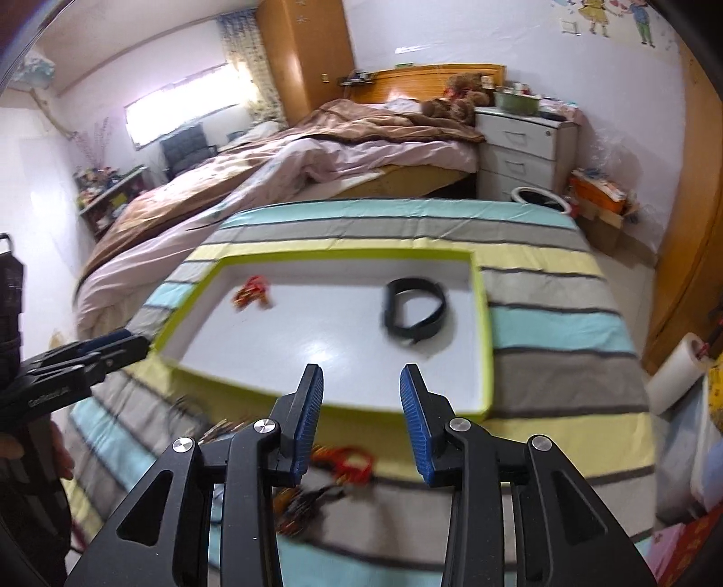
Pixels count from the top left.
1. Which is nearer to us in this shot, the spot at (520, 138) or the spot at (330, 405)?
The spot at (330, 405)
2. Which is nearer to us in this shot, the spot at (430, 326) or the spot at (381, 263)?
The spot at (430, 326)
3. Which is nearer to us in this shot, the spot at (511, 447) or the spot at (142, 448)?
The spot at (511, 447)
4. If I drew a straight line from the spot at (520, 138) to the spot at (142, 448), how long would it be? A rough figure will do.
135 centimetres
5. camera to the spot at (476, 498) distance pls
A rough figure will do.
5 centimetres
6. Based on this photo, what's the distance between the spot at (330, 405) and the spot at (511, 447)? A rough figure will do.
11 centimetres
